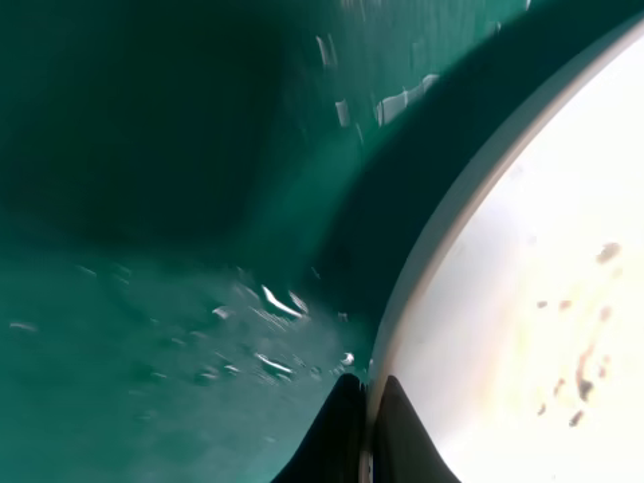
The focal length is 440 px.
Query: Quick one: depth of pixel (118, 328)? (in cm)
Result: 10.6
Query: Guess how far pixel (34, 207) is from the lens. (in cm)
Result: 9.3
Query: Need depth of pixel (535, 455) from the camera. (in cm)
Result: 12.8
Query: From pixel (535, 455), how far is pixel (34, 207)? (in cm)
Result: 14.8
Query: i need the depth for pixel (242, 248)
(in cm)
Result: 10.1
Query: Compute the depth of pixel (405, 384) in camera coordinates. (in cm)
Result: 10.9
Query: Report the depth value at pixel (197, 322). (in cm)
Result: 10.8
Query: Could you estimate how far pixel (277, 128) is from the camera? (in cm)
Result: 9.1
